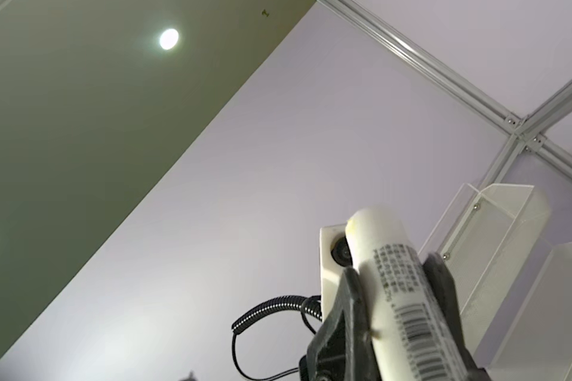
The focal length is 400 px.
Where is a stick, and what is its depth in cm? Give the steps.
Location: (406, 346)
Edges: (379, 370), (458, 350)
Size in the image = √((458 - 379)² + (370 - 350)²) = 81 px
Real size ≈ 2.4 cm
Distance = focal length · real size / size in the image = 400 · 2.4 / 81 = 11.9 cm
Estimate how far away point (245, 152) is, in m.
0.847
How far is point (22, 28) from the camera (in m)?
1.635
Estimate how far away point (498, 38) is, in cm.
73.0
